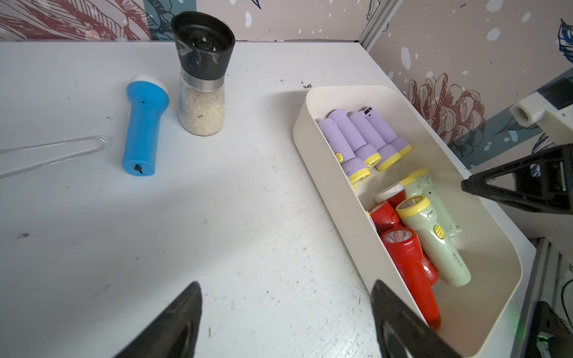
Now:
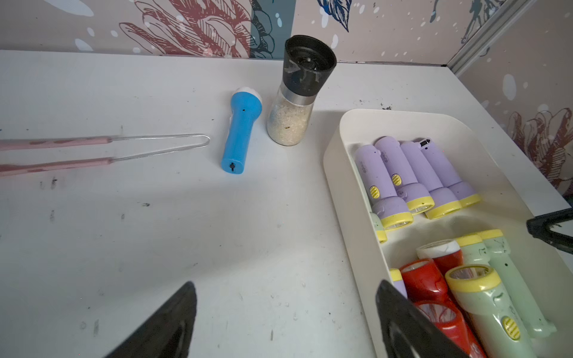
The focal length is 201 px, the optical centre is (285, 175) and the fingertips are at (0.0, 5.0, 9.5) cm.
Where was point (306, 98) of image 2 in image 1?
[213, 82]
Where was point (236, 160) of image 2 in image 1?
[141, 161]
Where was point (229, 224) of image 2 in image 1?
[146, 233]
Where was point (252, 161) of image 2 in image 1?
[166, 158]
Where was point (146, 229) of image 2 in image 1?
[29, 265]
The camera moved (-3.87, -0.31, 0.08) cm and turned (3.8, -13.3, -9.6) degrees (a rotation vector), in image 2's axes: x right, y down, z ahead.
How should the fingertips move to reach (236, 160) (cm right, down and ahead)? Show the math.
Same point in image 1: (141, 161)
Lens distortion: small
Without the rotation = (141, 161) rotated by (-3.8, 13.3, 9.6) degrees = (205, 158)
Shift in x = 205 - 236 = -31 px
Pixels from centre = 205 - 285 = -80 px
Depth = (focal length * move right - pixels from centre * move ahead) / shift = (201 * (-3.87) - (-80) * 0.08) / (-31) = (-777.87 - (-6.4)) / (-31) = -771.47 / (-31) = 24.9 cm
Right of the camera: about -6.0 cm
Down from the camera: about -1.6 cm
Offset = (right, down, depth) - fingertips = (-6.0, -1.6, 24.9) - (0.0, 5.0, 9.5) = (-6.0, -6.6, 15.4) cm
Would closing now pinch that exact spot? no
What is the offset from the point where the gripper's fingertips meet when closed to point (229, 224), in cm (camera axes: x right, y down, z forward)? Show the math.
Same point in image 1: (146, 233)
Lens distortion: small
Without the rotation = (146, 233) rotated by (-3.8, 13.3, 9.6) degrees = (197, 222)
Shift in x = 197 - 229 = -32 px
Pixels from centre = 197 - 285 = -88 px
Depth = (focal length * move right - pixels from centre * move ahead) / shift = (201 * (-3.87) - (-88) * 0.08) / (-32) = (-777.87 - (-7.04)) / (-32) = -770.83 / (-32) = 24.1 cm
Right of the camera: about -6.7 cm
Down from the camera: about 5.6 cm
Offset = (right, down, depth) - fingertips = (-6.7, 5.6, 24.1) - (0.0, 5.0, 9.5) = (-6.7, 0.6, 14.6) cm
Would closing now pinch that exact spot? no
